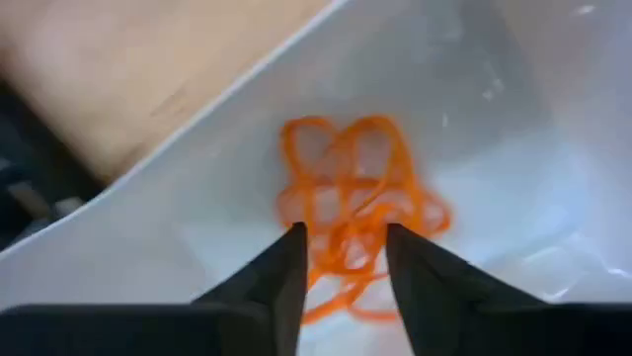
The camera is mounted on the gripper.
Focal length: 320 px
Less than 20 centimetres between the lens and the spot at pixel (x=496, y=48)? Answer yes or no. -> Yes
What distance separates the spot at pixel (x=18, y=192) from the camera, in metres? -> 0.170 metres
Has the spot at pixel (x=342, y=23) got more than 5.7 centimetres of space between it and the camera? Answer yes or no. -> Yes
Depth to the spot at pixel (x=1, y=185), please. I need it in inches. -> 6.6 inches
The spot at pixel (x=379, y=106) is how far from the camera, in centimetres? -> 13.9 centimetres
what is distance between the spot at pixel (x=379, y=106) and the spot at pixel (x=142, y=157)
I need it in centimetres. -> 12.6 centimetres
